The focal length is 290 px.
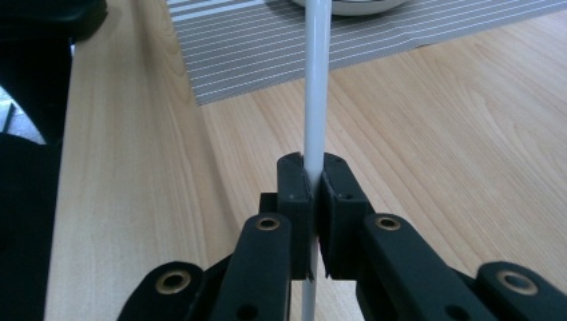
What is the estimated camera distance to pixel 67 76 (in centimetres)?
36.7

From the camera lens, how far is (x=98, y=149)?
0.713 ft

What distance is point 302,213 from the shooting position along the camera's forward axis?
0.078 meters

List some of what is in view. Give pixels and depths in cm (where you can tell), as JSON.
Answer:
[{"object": "bowl", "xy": [348, 4]}, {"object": "stick", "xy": [316, 80], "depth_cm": 8.1}]

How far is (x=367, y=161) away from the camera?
206 millimetres

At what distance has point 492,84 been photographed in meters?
0.253

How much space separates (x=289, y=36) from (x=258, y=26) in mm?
41

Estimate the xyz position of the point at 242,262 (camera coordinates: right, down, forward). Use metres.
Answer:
(-0.008, 0.021, 0.059)

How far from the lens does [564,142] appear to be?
8.39 inches

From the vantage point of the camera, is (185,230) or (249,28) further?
(249,28)

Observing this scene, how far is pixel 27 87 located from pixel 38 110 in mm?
38

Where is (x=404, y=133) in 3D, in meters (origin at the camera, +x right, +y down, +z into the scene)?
(0.093, -0.021, 0.221)

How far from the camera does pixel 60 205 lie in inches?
7.45

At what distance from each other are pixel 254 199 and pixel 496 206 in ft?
0.505

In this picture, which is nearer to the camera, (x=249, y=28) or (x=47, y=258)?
(x=47, y=258)

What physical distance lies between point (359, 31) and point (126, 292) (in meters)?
0.308

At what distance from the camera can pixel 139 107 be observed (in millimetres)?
244
